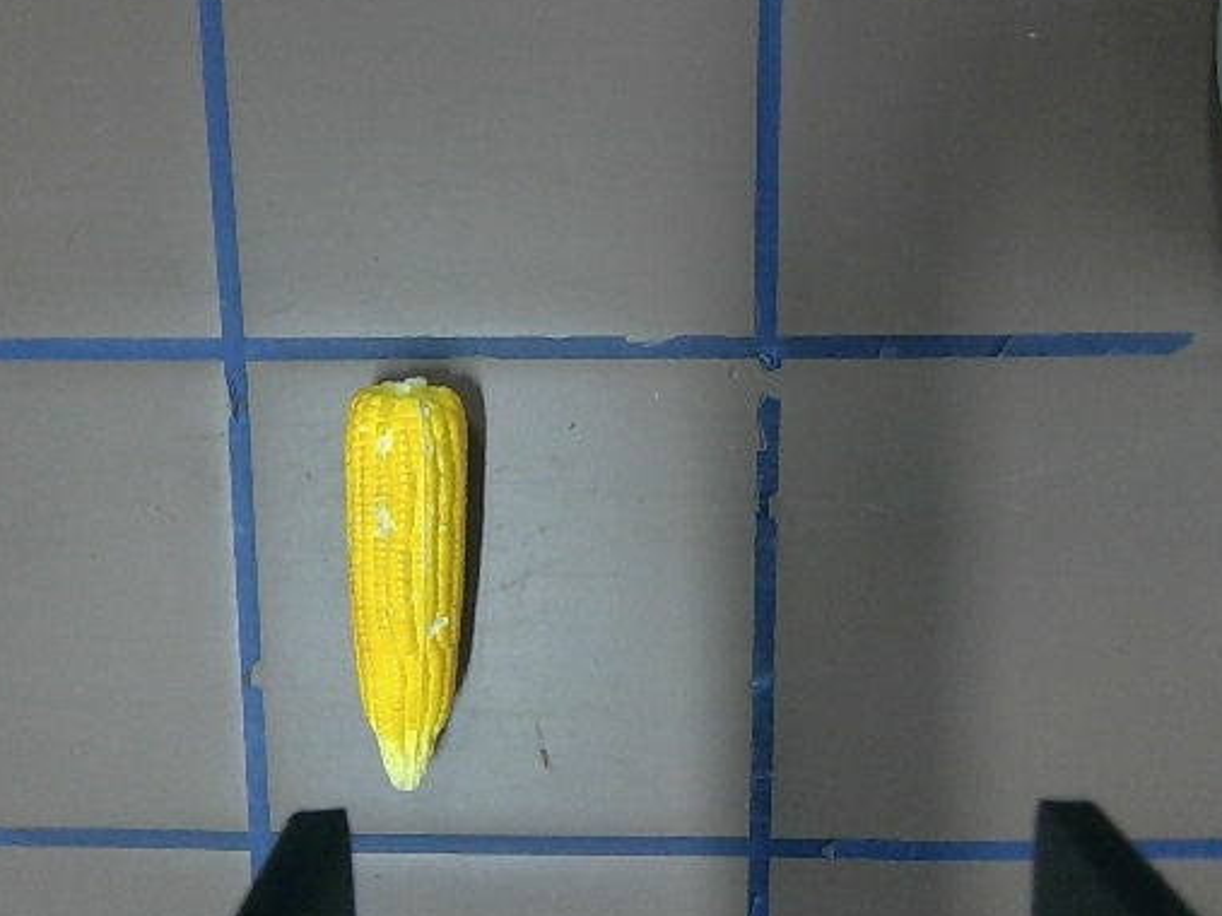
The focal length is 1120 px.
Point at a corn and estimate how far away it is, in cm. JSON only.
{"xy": [406, 444], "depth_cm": 46.7}
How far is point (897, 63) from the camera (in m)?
0.48
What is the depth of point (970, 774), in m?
0.53
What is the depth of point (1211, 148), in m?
0.48
